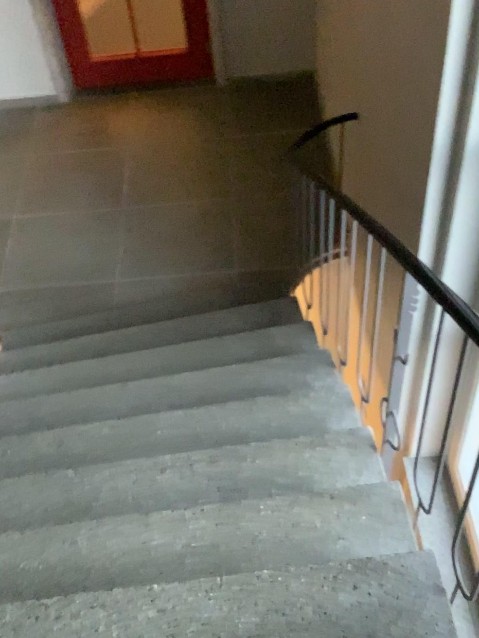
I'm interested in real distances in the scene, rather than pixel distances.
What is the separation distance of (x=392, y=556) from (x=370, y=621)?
0.28 meters

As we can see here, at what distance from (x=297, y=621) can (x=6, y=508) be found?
1.15 meters

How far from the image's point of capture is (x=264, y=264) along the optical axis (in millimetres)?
4618

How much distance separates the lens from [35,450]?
3010mm

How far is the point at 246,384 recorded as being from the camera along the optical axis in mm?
3333

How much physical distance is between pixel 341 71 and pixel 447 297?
2443 millimetres

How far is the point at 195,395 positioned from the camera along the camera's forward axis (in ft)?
10.8

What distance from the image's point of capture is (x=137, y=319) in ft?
13.8

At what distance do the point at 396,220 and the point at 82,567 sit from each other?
1804 millimetres

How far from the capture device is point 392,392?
3.02 metres

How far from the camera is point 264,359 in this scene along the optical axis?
11.6 ft

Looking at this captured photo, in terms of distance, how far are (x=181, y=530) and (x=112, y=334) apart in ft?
5.95

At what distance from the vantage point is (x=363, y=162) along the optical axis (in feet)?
12.0

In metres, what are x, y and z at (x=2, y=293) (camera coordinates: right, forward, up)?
(-1.40, 4.59, 0.15)

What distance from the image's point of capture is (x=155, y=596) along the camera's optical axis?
212 centimetres

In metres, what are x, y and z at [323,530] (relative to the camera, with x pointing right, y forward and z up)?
(0.25, 2.36, -0.64)

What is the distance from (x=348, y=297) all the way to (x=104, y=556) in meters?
1.43

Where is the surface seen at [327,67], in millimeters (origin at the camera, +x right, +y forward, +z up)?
(510, 4573, 1467)
